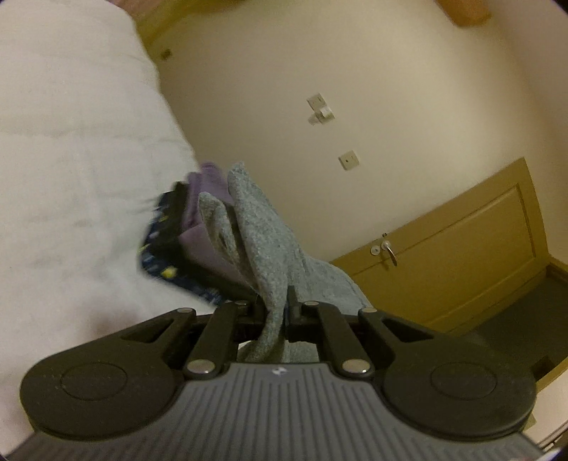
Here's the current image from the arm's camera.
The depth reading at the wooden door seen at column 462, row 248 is 1.25 m.
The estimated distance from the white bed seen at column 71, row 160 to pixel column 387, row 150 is 1.48 m.
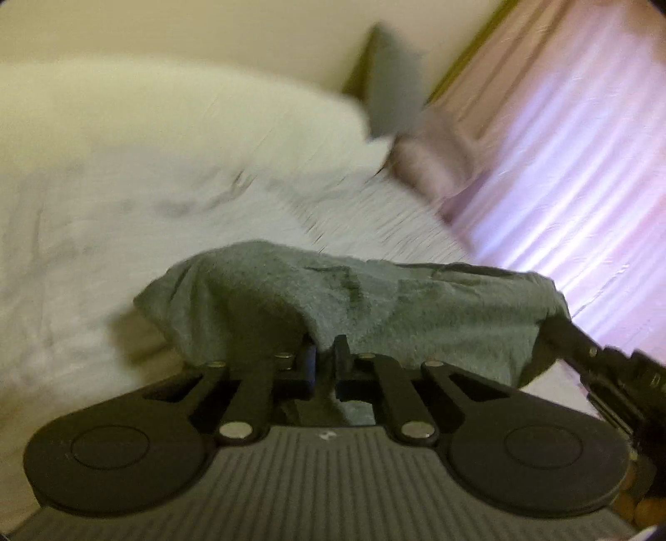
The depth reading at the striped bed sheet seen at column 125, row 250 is 0.31 m.
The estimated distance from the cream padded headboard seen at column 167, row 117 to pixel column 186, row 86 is 0.07 m.
